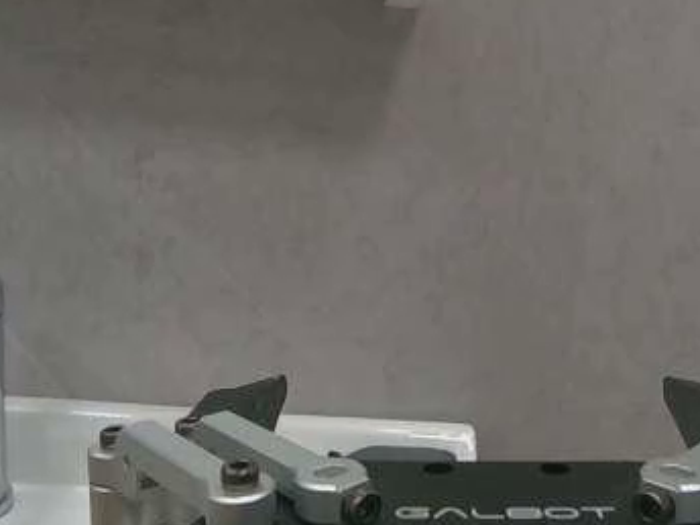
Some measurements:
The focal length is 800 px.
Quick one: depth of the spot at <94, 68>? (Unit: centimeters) Its depth is about 66 cm.
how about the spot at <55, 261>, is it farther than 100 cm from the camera No.
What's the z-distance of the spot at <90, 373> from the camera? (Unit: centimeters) The depth is 73 cm.
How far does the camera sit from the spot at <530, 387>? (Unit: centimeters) It's roughly 73 cm from the lens.
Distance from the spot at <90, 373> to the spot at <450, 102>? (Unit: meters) roughly 0.39 m
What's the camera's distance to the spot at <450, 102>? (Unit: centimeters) Roughly 67 cm from the viewpoint.
